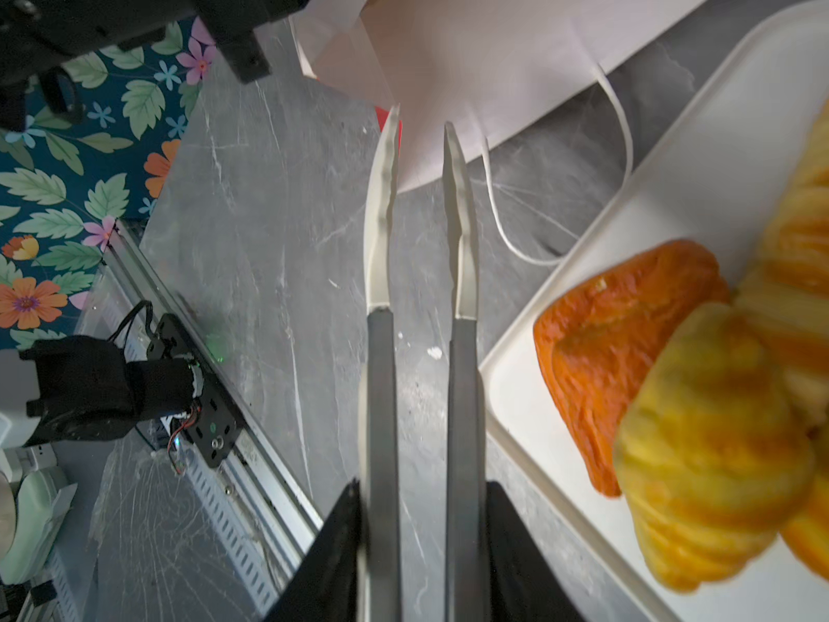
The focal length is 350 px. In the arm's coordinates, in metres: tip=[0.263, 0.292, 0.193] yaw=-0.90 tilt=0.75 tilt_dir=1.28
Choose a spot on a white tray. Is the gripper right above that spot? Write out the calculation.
White tray: pixel (526, 420)
Going straight down, the gripper lands at: (417, 499)
Offset right in the image ≈ -0.007 m (as if seen from straight overhead; perspective puts the point's pixel right of the landing spot)
Offset up in the image ≈ -0.011 m (as if seen from straight overhead; perspective puts the point's pixel above the landing spot)
Image right, in the arm's axes = (cos(yaw), sin(yaw)) = (cos(-0.90), sin(-0.90)) = (0.622, -0.783)
Image up, in the arm's axes = (-sin(yaw), cos(yaw)) = (0.783, 0.622)
Move = offset right · image right + offset up · image up = -0.007 · (0.622, -0.783) + (-0.011) · (0.783, 0.622) = (-0.013, -0.001) m
Goal = tip + move = (0.263, 0.292) + (-0.013, -0.001) = (0.250, 0.291) m
Length of the move = √((-0.013)² + (-0.001)²) = 0.013 m
Lined up (within 0.02 m)? 0.013 < 0.02, so yes
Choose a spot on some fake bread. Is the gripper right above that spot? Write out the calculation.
Fake bread: pixel (708, 430)
Going straight down, the gripper lands at: (417, 499)
Offset right in the image ≈ 0.083 m
Offset up in the image ≈ 0.006 m
Image right, in the arm's axes = (cos(yaw), sin(yaw)) = (cos(-0.90), sin(-0.90)) = (0.622, -0.783)
Image up, in the arm's axes = (-sin(yaw), cos(yaw)) = (0.783, 0.622)
Move = offset right · image right + offset up · image up = 0.083 · (0.622, -0.783) + 0.006 · (0.783, 0.622) = (0.056, -0.061) m
Goal = tip + move = (0.263, 0.292) + (0.056, -0.061) = (0.319, 0.231) m
Length of the move = √(0.056² + (-0.061)²) = 0.083 m
Lined up (within 0.02 m)? 0.083 ≥ 0.02, so no
